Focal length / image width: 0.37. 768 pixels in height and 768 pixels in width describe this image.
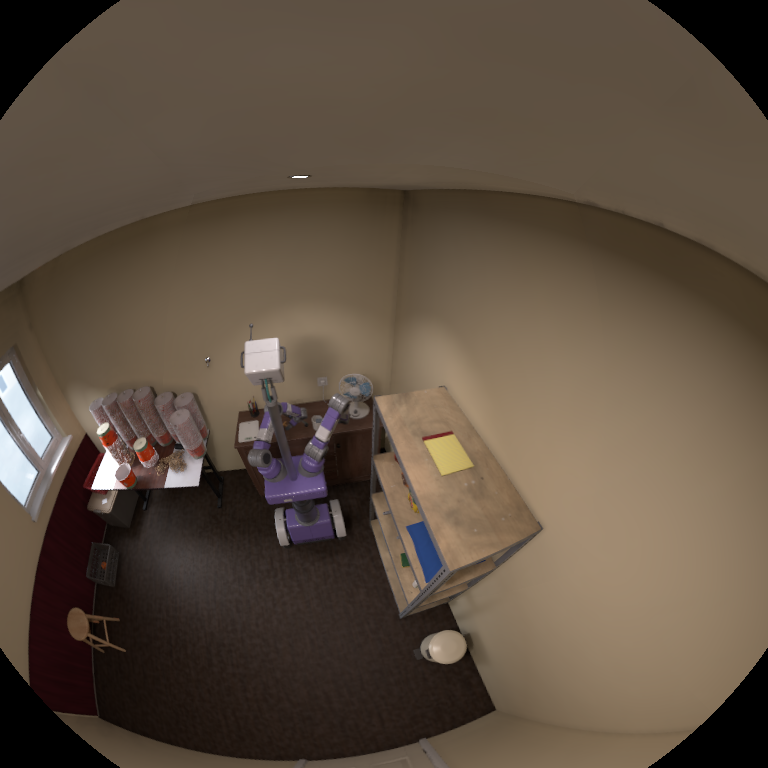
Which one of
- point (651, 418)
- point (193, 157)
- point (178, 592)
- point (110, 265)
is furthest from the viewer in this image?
point (178, 592)

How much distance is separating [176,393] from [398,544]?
6.931 ft

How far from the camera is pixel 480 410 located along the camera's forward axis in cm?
120.1

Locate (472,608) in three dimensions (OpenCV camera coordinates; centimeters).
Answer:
(57.2, 145.1, 134.4)

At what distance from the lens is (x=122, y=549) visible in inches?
61.36

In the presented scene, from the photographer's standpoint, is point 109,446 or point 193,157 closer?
point 193,157

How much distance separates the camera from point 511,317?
92.1cm

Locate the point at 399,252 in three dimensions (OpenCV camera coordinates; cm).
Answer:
(11.0, -93.4, 184.5)

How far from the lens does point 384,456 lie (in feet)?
5.509

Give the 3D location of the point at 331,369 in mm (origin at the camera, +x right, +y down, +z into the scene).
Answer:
(-430, -119, 2269)

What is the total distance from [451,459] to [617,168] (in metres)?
1.074

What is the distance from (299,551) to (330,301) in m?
2.046

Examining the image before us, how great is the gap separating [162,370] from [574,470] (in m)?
2.629

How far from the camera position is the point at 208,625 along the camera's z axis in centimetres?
131.3

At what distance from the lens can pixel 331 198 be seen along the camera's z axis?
149.3 centimetres

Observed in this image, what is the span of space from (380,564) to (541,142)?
253.0 cm

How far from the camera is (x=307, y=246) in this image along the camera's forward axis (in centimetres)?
164.3

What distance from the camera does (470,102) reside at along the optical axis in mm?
150

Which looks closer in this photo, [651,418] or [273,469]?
[651,418]

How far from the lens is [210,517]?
6.987 feet

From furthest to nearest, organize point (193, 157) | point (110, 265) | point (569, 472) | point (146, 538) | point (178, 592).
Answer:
1. point (146, 538)
2. point (178, 592)
3. point (110, 265)
4. point (569, 472)
5. point (193, 157)

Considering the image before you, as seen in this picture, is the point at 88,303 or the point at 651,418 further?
the point at 88,303

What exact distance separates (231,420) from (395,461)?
1571mm
